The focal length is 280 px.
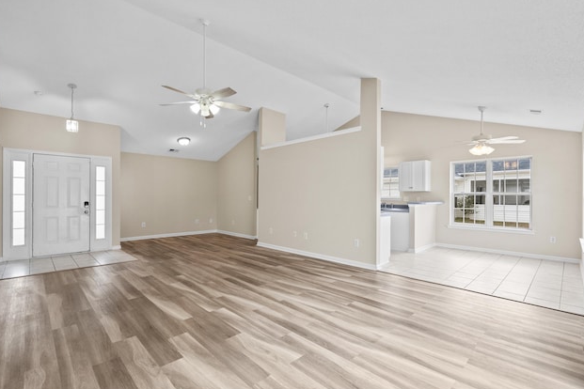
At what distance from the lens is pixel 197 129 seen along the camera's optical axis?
6959 mm

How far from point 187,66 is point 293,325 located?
14.5 ft

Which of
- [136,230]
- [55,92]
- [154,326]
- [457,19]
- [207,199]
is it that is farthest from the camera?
[207,199]

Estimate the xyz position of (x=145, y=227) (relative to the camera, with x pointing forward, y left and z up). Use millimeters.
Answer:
(7858, 4204, -959)

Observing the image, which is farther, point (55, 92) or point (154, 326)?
point (55, 92)

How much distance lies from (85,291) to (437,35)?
4918mm

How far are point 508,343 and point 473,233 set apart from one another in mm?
4739

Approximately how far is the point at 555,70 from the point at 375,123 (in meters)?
2.34

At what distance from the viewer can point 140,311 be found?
9.61ft

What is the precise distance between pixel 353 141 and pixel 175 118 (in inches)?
161

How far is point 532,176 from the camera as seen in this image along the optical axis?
5.66m

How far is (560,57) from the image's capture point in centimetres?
235

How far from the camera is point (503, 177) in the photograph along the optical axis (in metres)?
6.22

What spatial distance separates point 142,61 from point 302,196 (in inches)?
145

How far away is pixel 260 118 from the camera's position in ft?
22.1

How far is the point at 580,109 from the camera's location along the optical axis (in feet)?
12.2

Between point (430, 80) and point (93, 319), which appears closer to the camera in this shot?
point (93, 319)

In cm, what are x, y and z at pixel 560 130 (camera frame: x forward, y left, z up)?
(533, -512, 123)

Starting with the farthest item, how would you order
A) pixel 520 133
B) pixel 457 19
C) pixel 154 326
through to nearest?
pixel 520 133 > pixel 154 326 > pixel 457 19

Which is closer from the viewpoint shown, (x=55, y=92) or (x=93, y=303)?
(x=93, y=303)

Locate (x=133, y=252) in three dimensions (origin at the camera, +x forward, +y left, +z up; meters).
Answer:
(5.99, 3.48, -1.27)

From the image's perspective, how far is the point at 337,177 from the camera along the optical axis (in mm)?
5218

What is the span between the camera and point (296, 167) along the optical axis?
5.94m
